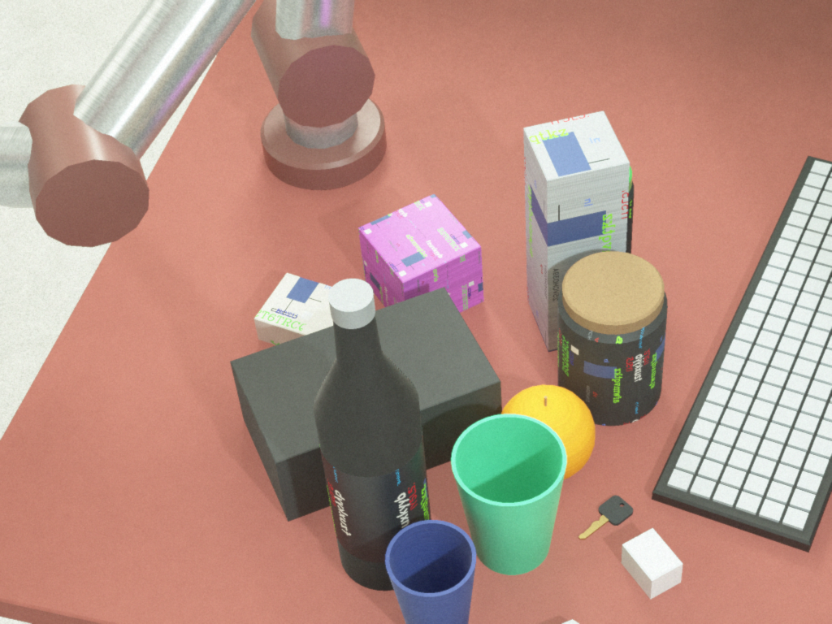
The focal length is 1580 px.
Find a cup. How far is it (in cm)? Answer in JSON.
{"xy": [509, 475], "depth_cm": 125.4}
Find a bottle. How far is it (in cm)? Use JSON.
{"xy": [368, 439], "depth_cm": 110.5}
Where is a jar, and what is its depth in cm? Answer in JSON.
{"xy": [613, 335], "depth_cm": 125.4}
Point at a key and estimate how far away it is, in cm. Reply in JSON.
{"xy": [609, 515], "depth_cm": 127.5}
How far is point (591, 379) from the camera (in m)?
1.293
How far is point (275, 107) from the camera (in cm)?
159.7
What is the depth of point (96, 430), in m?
1.374
